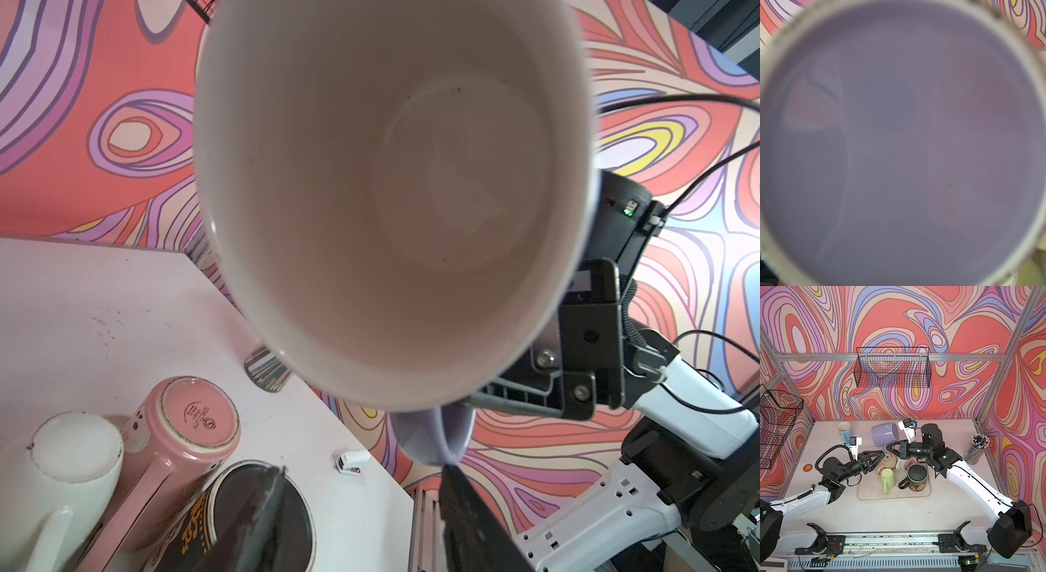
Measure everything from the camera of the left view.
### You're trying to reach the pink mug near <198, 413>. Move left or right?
left

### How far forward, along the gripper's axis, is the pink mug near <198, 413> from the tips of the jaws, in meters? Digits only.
0.161

